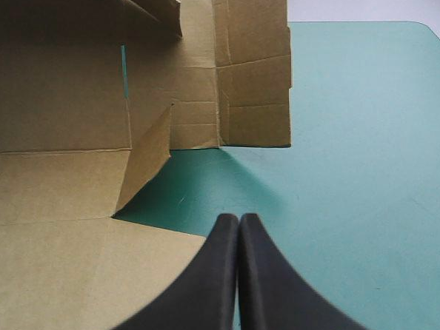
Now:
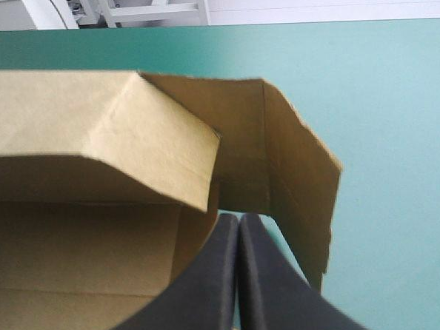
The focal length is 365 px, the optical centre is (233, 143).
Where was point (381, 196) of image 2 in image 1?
[350, 149]
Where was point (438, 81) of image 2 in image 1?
[397, 63]
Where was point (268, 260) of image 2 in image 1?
on the gripper
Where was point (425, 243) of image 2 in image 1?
[395, 186]
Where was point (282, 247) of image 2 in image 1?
[252, 191]
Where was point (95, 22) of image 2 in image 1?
hidden
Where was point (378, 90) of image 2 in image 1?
[342, 69]
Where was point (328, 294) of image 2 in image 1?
[300, 230]
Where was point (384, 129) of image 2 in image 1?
[350, 98]
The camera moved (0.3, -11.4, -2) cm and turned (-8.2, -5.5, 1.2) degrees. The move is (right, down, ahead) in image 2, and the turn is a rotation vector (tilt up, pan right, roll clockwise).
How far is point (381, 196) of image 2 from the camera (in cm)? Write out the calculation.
Same point in image 1: (350, 149)
Lens distortion: small
With the camera's turn undone = (350, 149) rotated by (8.2, 5.5, -1.2) degrees = (391, 93)
Parallax in y = 93 − 196 = -103 px
Pixels from centre = 93 − 143 = -50 px
Depth = (focal length × move down − pixels from centre × move ahead) ÷ parallax = (365 × (-11.4) − (-50) × (-2)) ÷ (-103) = (-4161 − 100) ÷ (-103) = -4261 ÷ (-103) = 41.4 cm
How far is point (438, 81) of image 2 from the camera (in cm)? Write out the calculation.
Same point in image 1: (397, 63)
Lens distortion: small
With the camera's turn undone = (397, 63) rotated by (8.2, 5.5, -1.2) degrees = (447, -4)
Parallax in y = -4 − 81 = -85 px
Pixels from centre = -4 − 143 = -147 px
Depth = (focal length × move down − pixels from centre × move ahead) ÷ parallax = (365 × (-11.4) − (-147) × (-2)) ÷ (-85) = (-4161 − 294) ÷ (-85) = -4455 ÷ (-85) = 52.4 cm
